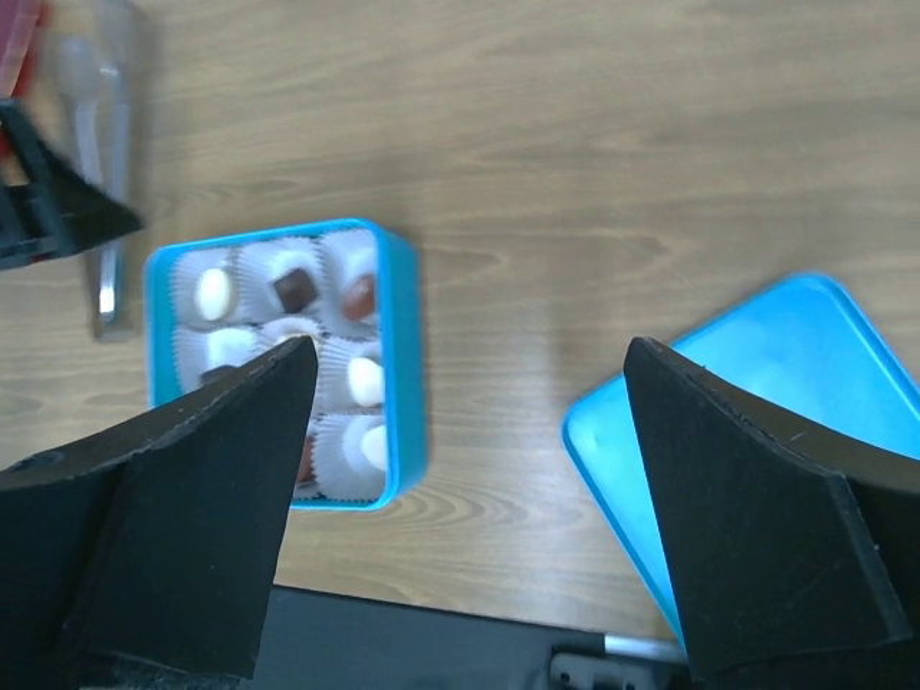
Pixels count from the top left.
To fit around the chocolate located at 295,288, the fingers should spread three centimetres.
Comparing how far the blue lid located at 797,345 and the chocolate located at 295,288 are from the camera, the nearer is the blue lid.
